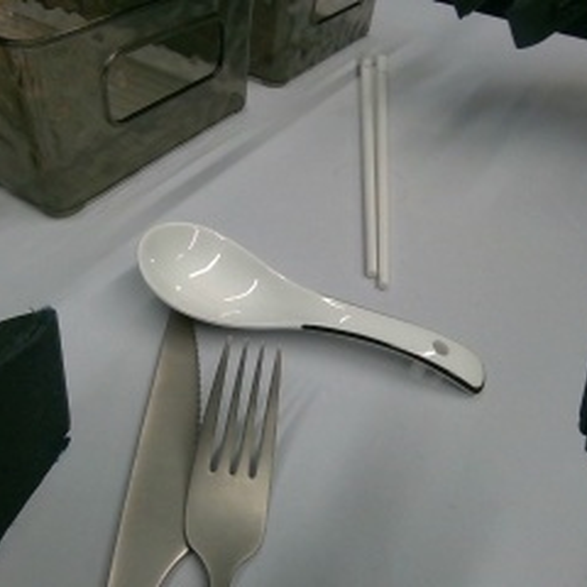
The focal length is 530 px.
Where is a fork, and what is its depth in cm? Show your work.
Pixel: (228, 497)
Edges: (196, 460), (271, 470)
Span in pixels = √((271 - 196)² + (470 - 460)²) = 76 px
True span ≈ 2.3 cm
Distance = focal length · true span / span in pixels = 530 · 2.3 / 76 = 16.0 cm
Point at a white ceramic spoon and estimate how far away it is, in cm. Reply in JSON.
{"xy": [201, 272], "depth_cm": 20.6}
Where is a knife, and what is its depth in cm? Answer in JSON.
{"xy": [152, 539], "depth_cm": 14.5}
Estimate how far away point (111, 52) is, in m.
0.214
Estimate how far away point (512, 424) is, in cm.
18.6
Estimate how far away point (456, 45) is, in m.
0.439
